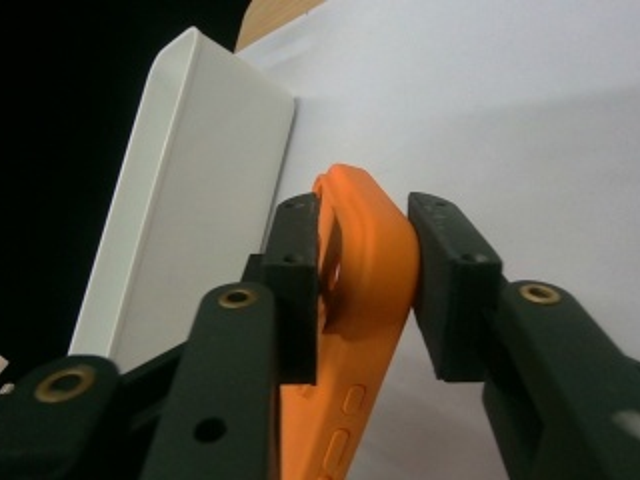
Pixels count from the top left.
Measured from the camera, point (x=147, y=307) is 28.8 centimetres away.
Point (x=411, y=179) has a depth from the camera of 24.4 centimetres.
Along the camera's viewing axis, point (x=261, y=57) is 44.4 centimetres out.
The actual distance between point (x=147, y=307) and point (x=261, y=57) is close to 28.4 centimetres.
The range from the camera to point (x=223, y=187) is 31.5 centimetres.
